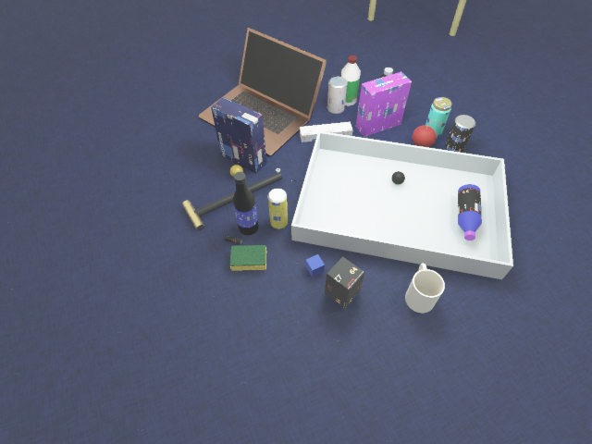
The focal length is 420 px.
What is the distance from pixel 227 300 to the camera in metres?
1.123

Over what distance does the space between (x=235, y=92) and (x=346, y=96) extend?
433 millimetres

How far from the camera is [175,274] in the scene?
1.170 meters

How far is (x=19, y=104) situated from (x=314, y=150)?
3.881ft

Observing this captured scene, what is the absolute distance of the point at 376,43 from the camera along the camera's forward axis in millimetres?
1839

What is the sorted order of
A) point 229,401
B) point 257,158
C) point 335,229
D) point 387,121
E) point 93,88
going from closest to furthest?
point 229,401 → point 335,229 → point 257,158 → point 387,121 → point 93,88

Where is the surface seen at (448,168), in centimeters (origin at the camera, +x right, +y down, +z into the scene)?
(51.1, -17.9, 139.4)

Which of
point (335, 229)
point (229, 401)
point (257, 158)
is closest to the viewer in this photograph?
point (229, 401)

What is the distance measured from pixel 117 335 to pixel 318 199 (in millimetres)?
691

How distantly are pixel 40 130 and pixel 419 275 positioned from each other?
1416mm

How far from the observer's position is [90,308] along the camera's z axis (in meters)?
1.112

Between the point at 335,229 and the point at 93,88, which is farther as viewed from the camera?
the point at 93,88

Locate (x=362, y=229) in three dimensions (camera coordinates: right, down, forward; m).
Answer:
(0.199, 0.024, 1.251)

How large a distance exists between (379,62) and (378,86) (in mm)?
462

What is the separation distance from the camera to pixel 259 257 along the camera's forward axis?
3.818ft

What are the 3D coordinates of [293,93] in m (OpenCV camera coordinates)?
(-0.009, -0.472, 1.530)

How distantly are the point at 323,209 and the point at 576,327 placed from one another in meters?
0.746

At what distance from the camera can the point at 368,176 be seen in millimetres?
1377

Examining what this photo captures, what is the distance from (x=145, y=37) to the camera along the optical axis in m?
1.882

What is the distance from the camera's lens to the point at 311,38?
1868 millimetres

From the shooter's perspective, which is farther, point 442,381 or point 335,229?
point 335,229

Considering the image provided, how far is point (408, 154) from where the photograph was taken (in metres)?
1.385
